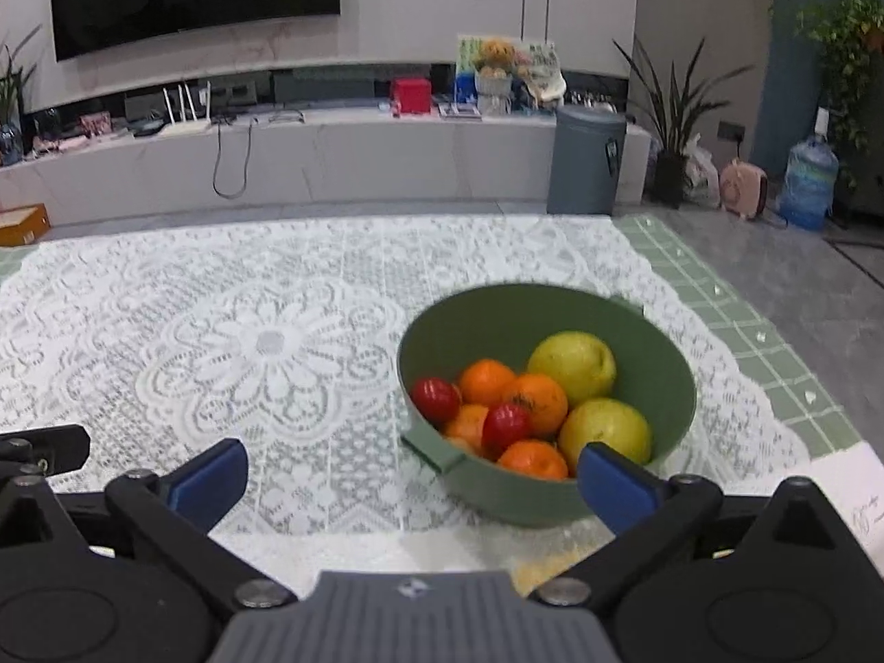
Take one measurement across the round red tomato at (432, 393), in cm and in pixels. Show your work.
True size ≈ 3.3 cm
Edges: (422, 379), (452, 419)
Size in pixels = sqrt((452 - 422)^2 + (419 - 379)^2) = 50 px
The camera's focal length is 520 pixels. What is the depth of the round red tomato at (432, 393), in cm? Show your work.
Depth = focal length * true size / size in pixels = 520 * 3.3 / 50 = 34.3 cm
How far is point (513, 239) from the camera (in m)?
0.655
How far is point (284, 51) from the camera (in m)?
1.764
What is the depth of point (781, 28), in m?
1.677
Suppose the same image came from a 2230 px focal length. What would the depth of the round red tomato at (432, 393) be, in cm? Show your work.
Depth = focal length * true size / size in pixels = 2230 * 3.3 / 50 = 147.2 cm
